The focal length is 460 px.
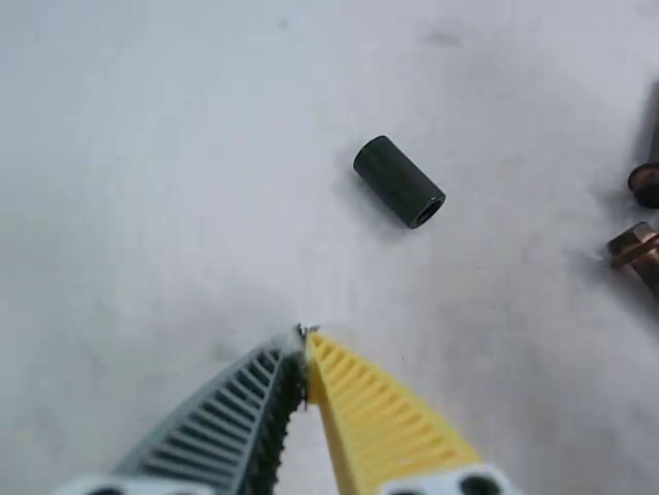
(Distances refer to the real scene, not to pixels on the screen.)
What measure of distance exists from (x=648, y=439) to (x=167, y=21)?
27.2 cm

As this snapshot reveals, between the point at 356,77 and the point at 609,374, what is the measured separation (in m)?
0.161

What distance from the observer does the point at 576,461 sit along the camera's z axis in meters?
0.153

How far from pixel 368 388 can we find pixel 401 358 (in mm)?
63

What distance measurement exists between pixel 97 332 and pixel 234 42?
149mm

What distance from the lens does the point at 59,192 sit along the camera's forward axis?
193 millimetres

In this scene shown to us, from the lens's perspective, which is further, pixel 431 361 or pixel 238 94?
pixel 238 94

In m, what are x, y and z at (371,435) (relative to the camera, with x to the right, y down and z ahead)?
(0.008, 0.037, 0.091)

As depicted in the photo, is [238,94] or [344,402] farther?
[238,94]

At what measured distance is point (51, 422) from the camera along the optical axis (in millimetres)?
155

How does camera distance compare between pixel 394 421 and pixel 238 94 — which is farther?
pixel 238 94

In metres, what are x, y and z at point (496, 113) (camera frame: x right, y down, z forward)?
(0.075, -0.060, 0.211)

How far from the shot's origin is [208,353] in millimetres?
165

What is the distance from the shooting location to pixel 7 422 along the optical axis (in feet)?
0.509

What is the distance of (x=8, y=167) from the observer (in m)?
0.198

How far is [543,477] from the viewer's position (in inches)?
5.92

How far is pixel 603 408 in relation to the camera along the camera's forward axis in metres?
0.159
